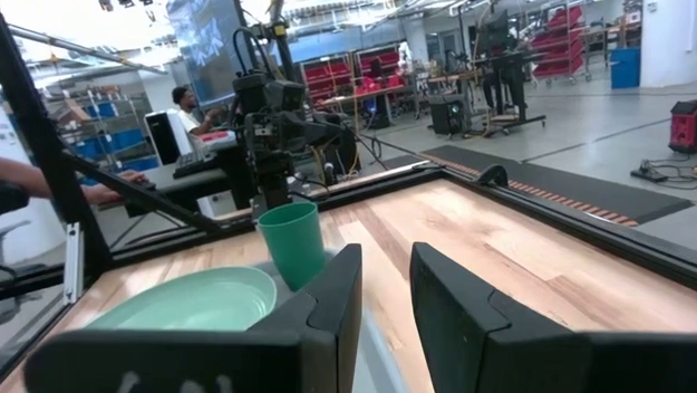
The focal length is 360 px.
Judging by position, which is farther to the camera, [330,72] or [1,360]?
[330,72]

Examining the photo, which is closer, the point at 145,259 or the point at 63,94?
the point at 145,259

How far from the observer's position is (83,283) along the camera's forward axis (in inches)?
27.85

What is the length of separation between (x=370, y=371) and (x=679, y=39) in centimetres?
651.5

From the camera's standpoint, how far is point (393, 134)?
241.19 inches

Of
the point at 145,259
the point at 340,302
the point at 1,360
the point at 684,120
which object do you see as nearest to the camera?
the point at 340,302

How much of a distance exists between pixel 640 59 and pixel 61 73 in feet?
26.01

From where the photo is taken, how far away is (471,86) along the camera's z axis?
573.6cm

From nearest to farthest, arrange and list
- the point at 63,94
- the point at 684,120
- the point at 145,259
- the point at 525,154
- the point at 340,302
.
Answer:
the point at 340,302 < the point at 145,259 < the point at 684,120 < the point at 525,154 < the point at 63,94

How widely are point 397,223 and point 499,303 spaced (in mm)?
591

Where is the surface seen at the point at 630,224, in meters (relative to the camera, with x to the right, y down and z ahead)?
(1.899, 0.192, 2.385)

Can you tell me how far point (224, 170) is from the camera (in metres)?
1.26

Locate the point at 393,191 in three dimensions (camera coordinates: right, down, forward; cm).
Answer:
(10.4, -1.1, 83.9)

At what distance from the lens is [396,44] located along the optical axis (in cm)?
555.7

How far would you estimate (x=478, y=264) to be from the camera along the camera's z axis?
468 millimetres

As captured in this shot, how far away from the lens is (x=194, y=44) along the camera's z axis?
1489 mm

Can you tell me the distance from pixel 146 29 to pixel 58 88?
135.0 centimetres

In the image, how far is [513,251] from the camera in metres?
0.48

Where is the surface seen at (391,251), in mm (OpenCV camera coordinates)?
(67, 85, 552)

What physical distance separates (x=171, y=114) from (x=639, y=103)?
597.1 centimetres

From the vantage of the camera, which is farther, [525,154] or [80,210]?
[525,154]

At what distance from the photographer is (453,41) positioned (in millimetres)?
5822

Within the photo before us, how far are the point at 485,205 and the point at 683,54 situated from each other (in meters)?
6.12
